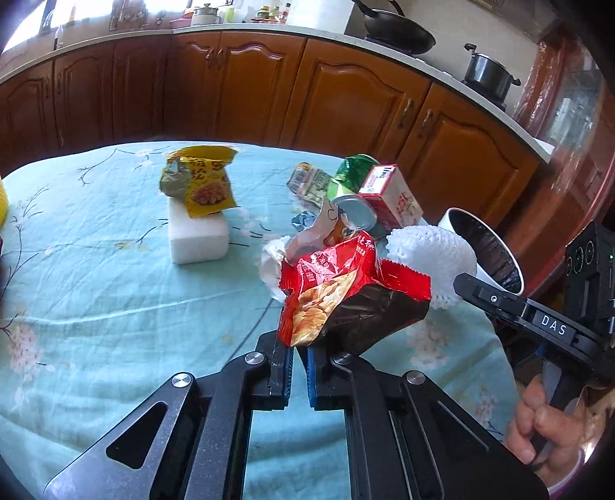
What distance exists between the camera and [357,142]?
2.477 ft

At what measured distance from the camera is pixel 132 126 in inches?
39.66

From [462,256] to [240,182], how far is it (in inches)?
9.94

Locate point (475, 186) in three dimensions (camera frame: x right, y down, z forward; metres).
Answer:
(0.602, -0.221, 0.605)

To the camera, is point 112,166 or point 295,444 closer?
point 295,444

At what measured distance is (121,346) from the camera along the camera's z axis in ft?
0.40

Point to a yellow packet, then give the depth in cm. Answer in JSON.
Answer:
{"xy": [204, 181], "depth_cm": 16.9}

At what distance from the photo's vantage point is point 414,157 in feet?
2.23

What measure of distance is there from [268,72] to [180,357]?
0.99 m

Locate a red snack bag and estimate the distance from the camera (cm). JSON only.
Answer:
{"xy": [346, 292], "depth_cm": 9.0}

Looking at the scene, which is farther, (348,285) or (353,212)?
(353,212)

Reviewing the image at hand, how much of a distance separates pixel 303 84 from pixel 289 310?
2.913 feet

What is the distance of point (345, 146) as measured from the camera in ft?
2.58

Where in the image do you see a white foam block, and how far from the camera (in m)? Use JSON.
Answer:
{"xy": [200, 239], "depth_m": 0.170}

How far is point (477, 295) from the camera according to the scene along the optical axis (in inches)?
5.47

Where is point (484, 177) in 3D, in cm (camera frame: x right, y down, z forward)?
(62.2, -24.6, 56.9)

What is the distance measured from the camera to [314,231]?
13.8cm

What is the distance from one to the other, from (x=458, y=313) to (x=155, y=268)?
0.31 m

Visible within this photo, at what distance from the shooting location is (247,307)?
0.560ft

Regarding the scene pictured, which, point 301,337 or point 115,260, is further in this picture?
point 115,260
